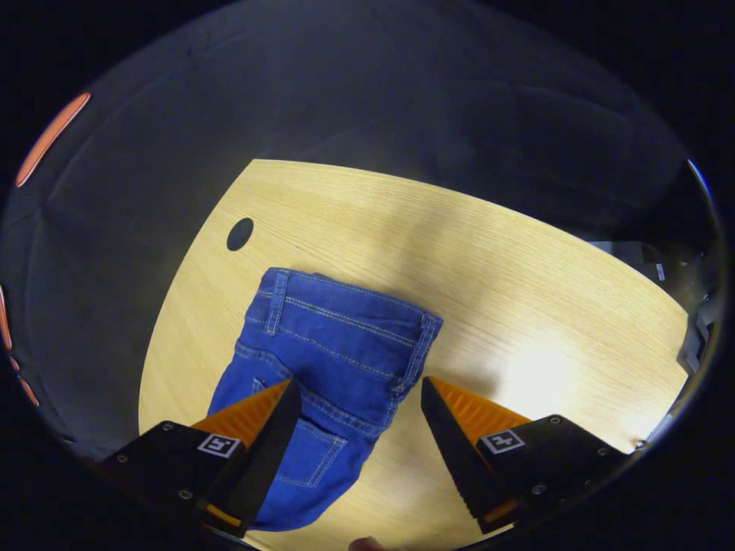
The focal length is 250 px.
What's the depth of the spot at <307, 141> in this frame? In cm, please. Approx. 45.1 cm
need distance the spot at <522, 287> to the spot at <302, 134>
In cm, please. Approx. 50.6 cm
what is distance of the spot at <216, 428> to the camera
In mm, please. Approx. 75 mm
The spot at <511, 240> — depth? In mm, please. Approx. 181 mm
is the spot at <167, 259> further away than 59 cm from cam No
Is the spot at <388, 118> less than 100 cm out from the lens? Yes
